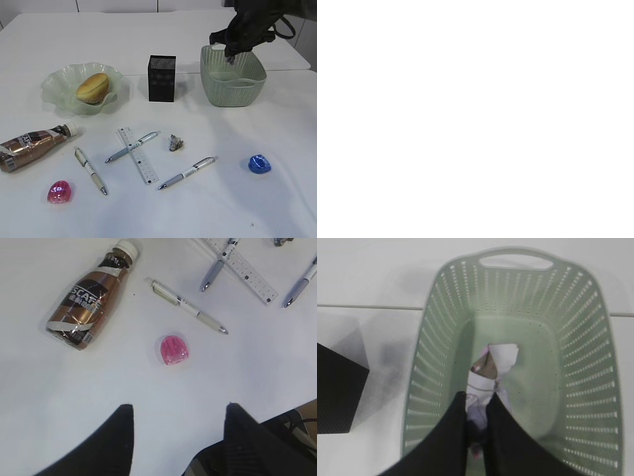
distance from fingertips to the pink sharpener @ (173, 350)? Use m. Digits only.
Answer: 0.268
